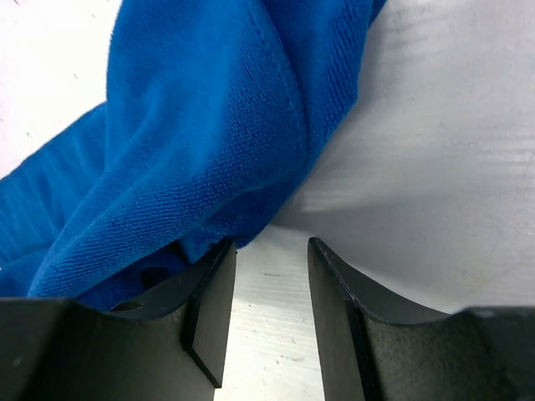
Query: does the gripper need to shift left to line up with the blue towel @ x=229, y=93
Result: Yep.
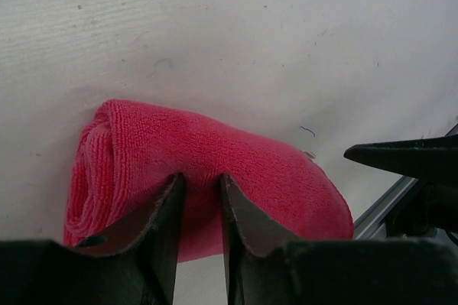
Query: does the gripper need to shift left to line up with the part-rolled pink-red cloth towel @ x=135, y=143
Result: Yep.
